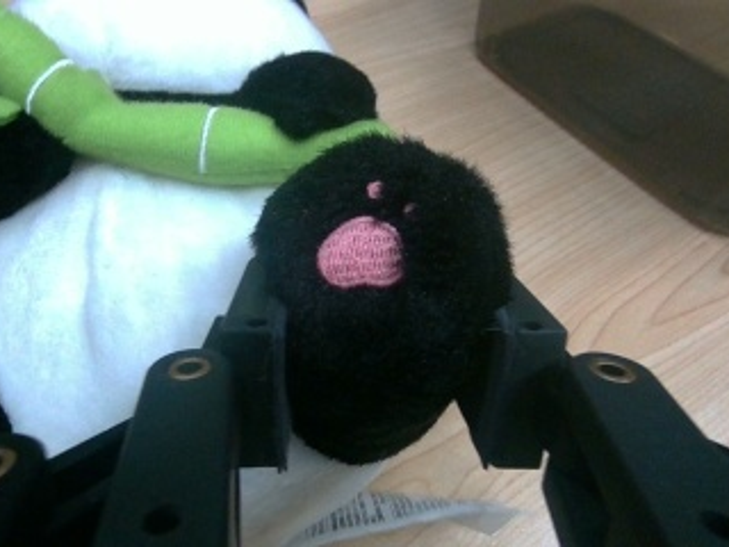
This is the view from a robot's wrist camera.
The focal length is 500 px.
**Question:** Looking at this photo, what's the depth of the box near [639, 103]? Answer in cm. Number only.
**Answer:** 22.8

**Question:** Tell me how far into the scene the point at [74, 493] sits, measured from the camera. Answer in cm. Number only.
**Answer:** 5.9

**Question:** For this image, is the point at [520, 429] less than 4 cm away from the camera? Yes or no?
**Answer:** no

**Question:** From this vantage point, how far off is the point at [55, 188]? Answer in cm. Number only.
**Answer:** 11.4

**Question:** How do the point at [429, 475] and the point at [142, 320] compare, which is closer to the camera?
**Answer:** point at [142, 320]

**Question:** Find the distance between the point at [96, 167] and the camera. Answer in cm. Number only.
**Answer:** 10.4

